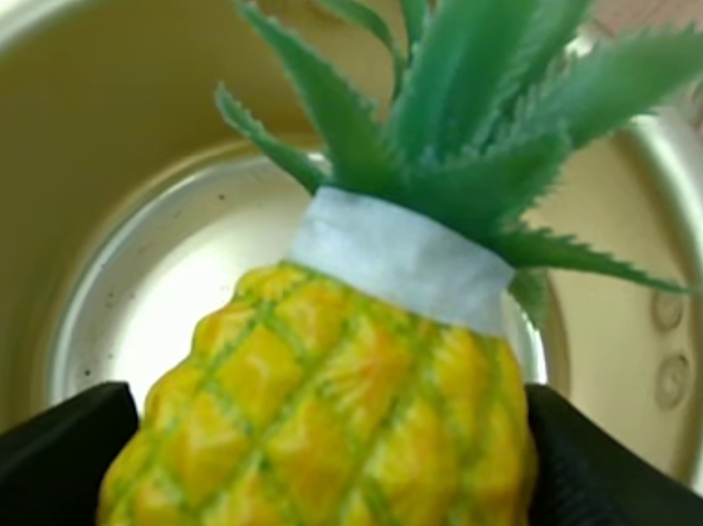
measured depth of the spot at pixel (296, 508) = 7.7 cm
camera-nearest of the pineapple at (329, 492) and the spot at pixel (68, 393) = The pineapple at (329, 492)
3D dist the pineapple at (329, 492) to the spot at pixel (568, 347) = 10.8 cm
